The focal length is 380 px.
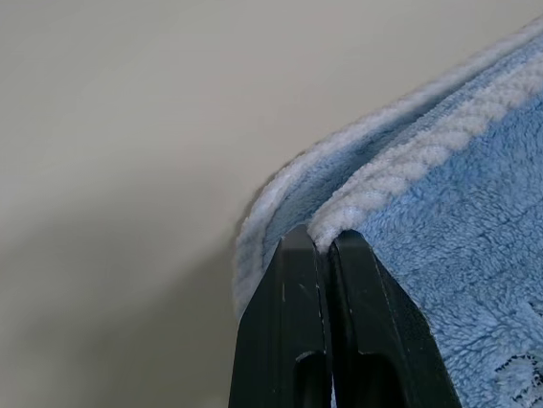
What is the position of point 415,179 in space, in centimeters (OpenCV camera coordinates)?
(3.8, -0.6, 9.8)

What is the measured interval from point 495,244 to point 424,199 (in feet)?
0.072

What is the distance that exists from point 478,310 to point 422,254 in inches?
0.74

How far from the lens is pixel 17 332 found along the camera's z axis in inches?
4.90

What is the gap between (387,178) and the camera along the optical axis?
97mm

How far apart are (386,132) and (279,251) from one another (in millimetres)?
68

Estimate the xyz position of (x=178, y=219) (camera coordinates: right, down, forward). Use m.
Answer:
(-0.033, 0.006, 0.135)

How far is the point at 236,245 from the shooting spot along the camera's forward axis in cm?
12.6

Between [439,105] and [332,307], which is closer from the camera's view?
[332,307]

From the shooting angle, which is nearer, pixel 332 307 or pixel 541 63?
pixel 332 307

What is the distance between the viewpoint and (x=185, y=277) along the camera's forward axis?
125 mm

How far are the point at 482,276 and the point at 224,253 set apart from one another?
0.251ft

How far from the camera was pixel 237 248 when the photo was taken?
0.411ft

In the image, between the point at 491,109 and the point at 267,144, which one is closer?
the point at 491,109

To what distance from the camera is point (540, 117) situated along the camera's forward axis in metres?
0.107

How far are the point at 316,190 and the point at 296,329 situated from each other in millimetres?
67

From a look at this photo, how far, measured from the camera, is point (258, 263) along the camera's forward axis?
0.388 ft

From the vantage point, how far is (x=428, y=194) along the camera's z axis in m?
0.101

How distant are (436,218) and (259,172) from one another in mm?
64

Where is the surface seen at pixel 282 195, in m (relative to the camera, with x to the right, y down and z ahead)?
(0.004, -0.003, 0.127)

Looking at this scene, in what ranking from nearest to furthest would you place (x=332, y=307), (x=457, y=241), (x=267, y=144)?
(x=332, y=307)
(x=457, y=241)
(x=267, y=144)

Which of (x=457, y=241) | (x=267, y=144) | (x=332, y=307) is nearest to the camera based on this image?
(x=332, y=307)

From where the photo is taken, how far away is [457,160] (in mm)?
103
